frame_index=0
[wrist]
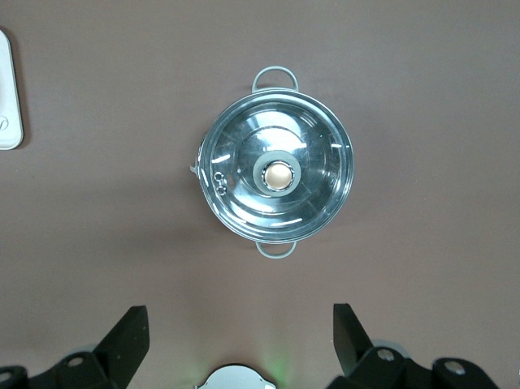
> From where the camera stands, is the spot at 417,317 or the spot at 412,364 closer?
the spot at 412,364
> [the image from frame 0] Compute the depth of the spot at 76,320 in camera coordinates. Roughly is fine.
around 68 cm
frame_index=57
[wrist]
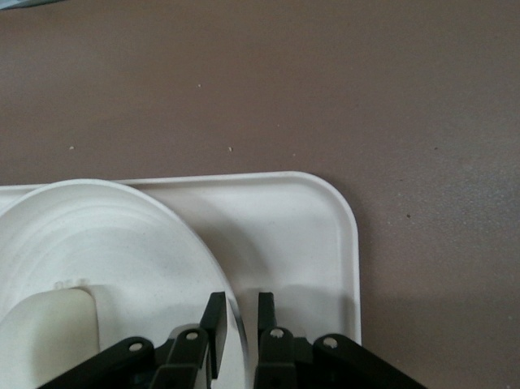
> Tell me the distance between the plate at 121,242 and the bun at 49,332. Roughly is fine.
around 6 cm
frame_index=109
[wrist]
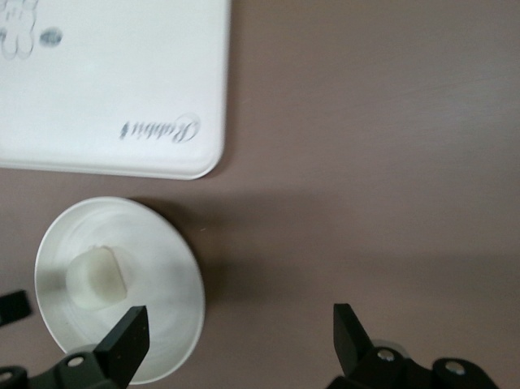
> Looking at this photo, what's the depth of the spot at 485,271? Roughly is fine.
around 26 cm
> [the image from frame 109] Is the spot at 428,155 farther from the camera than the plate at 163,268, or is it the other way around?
the plate at 163,268
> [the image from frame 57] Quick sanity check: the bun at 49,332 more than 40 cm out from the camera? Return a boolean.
false
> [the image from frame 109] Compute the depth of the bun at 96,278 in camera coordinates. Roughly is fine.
around 32 cm
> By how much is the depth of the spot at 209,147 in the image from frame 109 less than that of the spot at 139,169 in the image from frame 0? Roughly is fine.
32 cm
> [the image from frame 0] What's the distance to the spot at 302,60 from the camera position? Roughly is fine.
around 58 cm
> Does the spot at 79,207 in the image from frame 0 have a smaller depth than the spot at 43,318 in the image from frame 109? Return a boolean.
false
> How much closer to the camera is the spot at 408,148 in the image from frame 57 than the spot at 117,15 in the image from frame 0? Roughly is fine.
39 cm
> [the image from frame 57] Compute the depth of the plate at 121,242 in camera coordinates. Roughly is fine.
around 18 cm
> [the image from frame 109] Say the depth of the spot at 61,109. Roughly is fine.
around 33 cm
